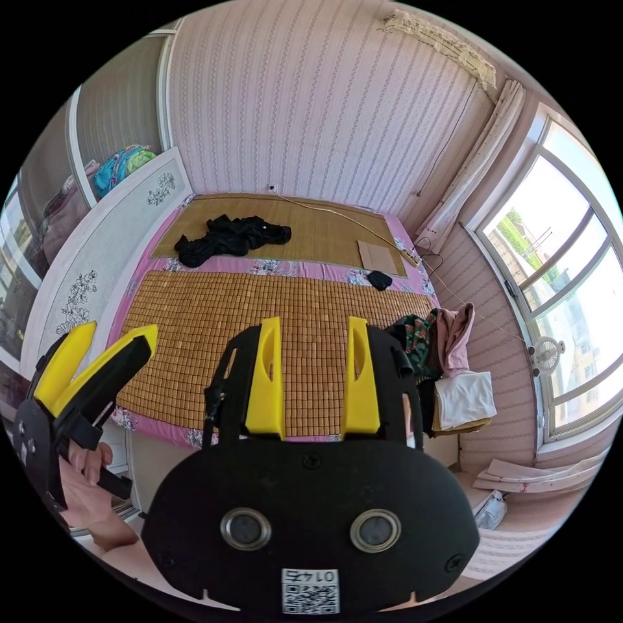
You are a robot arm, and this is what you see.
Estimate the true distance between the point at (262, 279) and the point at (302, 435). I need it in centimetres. 83.6 cm
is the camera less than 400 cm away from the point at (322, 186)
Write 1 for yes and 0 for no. 1
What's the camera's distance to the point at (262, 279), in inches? 40.0 in
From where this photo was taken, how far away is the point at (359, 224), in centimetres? 147.1 cm
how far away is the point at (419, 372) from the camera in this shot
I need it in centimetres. 84.7 cm
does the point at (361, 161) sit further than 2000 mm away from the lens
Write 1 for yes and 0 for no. 0
